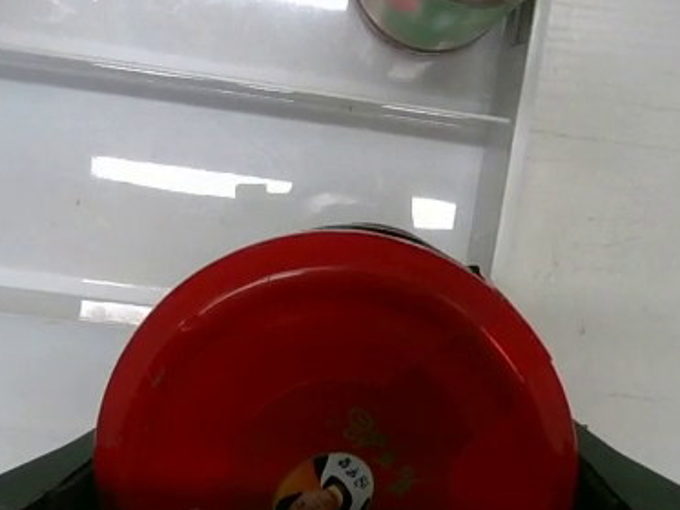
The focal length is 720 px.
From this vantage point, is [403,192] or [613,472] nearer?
[613,472]

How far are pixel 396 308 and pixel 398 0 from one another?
130mm

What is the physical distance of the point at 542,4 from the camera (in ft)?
0.809

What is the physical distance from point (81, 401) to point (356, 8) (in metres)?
0.171

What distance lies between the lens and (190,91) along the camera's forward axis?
0.252 metres

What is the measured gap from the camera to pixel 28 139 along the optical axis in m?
0.254

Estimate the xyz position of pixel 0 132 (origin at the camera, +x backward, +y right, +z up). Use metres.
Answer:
(-0.253, -0.115, 0.041)

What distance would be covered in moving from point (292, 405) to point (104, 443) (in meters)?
0.026

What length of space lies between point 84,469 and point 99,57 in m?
0.183

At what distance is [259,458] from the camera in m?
0.093

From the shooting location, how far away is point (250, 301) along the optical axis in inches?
3.62

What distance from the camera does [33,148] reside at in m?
0.254

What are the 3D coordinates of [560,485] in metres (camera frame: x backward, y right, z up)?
(-0.093, 0.030, -0.031)

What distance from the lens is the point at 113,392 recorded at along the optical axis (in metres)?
0.096

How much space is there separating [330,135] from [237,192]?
38 mm

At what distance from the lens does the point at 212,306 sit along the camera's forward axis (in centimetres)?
9.2

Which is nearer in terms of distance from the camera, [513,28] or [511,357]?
[511,357]

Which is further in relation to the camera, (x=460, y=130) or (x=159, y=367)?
(x=460, y=130)

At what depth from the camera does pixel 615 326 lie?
0.871 feet

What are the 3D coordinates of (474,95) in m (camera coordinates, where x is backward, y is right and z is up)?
(-0.252, 0.047, 0.055)

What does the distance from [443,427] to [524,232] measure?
0.181 metres
